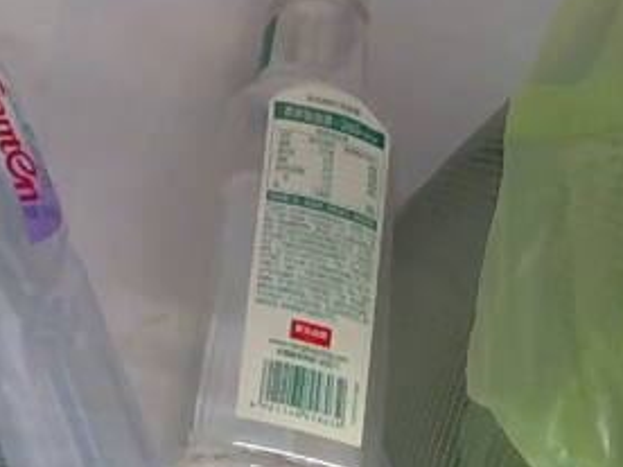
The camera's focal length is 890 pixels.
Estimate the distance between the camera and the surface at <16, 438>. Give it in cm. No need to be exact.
24 cm

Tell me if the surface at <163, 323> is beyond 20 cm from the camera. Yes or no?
yes

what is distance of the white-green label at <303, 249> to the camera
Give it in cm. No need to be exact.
27 cm

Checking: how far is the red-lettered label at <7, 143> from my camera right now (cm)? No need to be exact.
26 cm

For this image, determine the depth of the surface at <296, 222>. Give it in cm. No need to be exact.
27 cm

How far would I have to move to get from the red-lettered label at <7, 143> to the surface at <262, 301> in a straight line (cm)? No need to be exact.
9 cm

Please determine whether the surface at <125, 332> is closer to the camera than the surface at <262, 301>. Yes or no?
no

